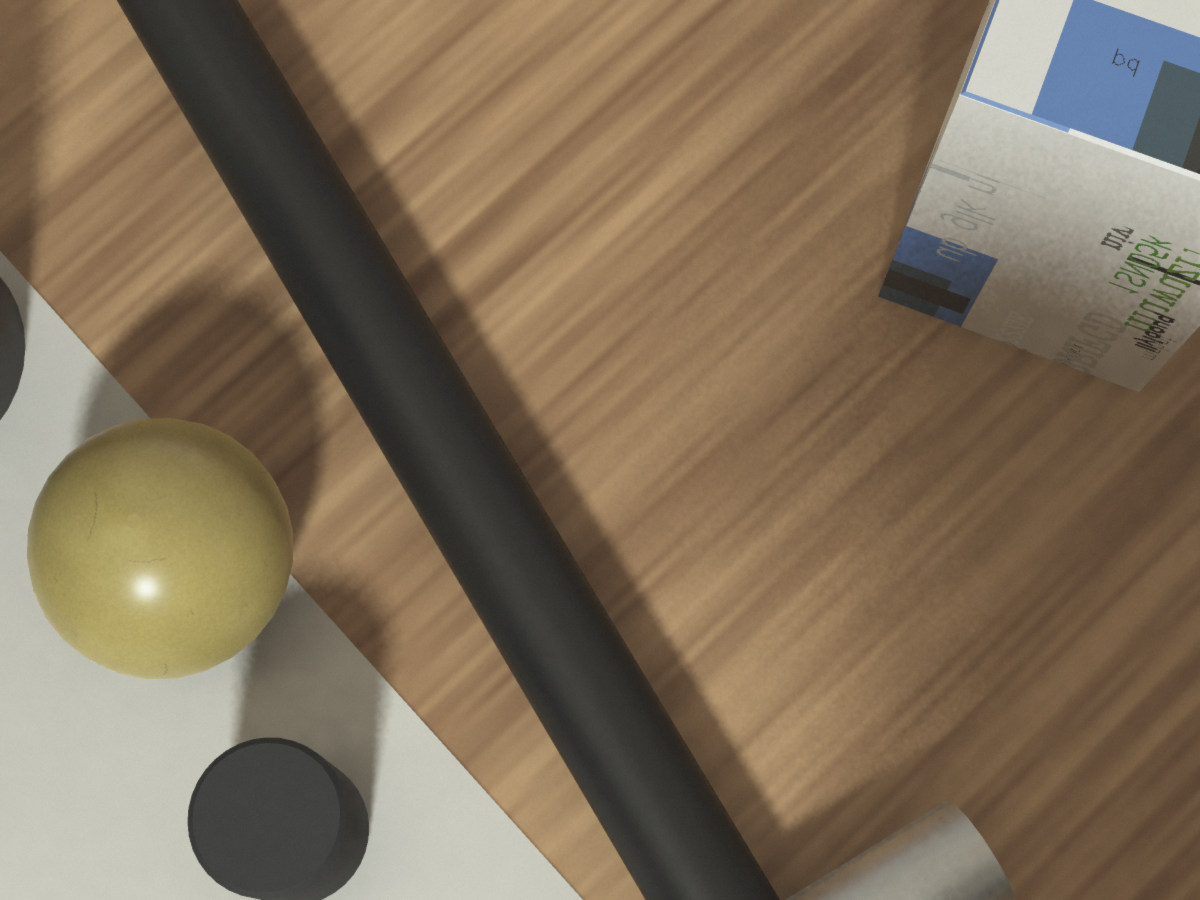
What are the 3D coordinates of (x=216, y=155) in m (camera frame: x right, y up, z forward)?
(-0.089, 0.069, 0.491)

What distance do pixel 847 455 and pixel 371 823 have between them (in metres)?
0.14

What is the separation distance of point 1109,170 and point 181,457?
196mm

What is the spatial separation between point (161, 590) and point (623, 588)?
4.31 inches

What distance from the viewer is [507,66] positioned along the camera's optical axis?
0.52 m

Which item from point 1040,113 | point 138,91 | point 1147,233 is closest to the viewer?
point 1040,113

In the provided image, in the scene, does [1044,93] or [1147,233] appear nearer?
[1044,93]

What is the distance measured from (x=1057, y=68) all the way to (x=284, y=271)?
18.6 cm

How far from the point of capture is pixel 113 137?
0.51 metres

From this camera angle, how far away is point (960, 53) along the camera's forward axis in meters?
0.52

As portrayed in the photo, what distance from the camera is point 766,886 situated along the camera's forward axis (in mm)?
451

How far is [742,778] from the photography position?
475 mm

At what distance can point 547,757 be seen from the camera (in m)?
0.48

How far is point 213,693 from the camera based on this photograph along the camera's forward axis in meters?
0.48

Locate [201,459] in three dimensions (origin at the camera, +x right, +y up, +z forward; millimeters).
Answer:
(-84, -2, 442)

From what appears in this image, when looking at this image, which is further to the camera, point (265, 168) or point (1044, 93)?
point (265, 168)

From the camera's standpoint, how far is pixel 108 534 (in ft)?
1.42
